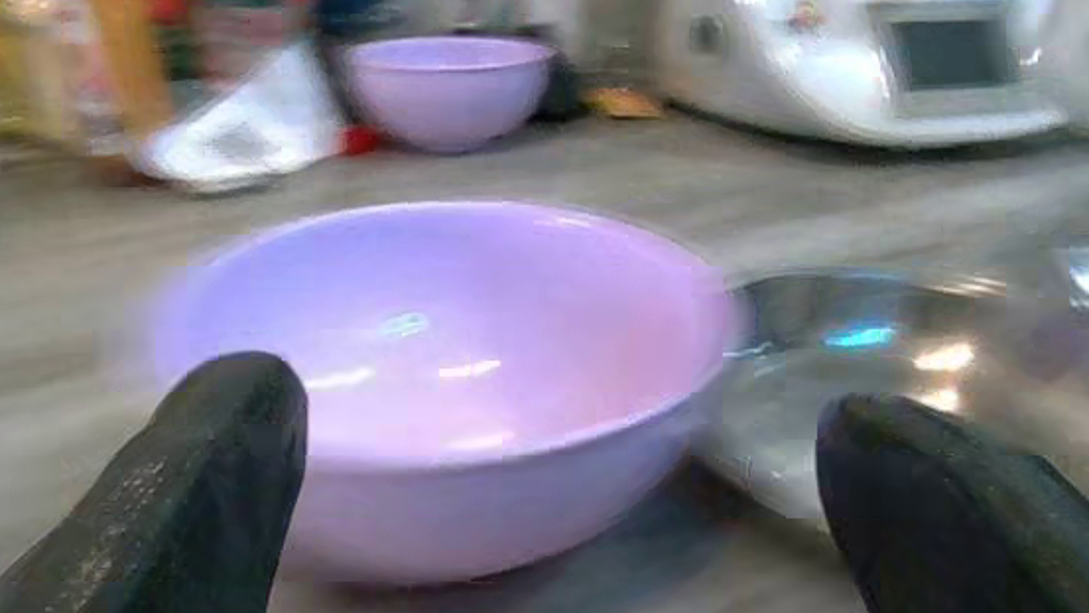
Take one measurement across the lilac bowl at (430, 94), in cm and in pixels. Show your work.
True size ~ 13.0 cm
Edges: (353, 94), (542, 94)
Size in the image = 542 - 353 = 189 px
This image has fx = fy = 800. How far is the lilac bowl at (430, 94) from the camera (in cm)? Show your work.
Distance from the camera = focal length * true size / size in the image = 800 * 13.0 / 189 = 55.0 cm
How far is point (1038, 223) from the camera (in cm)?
44.0
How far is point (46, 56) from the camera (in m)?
0.479
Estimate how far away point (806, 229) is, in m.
0.426
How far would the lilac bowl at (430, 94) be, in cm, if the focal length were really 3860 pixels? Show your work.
Distance from the camera = focal length * true size / size in the image = 3860 * 13.0 / 189 = 265.5 cm
